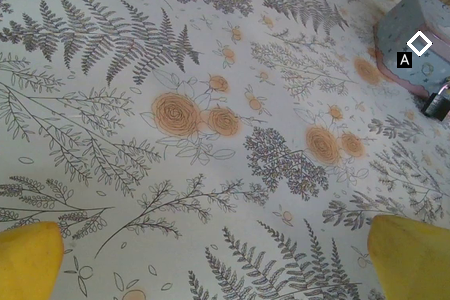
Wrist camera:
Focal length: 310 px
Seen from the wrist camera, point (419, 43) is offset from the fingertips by 0.257 meters right.
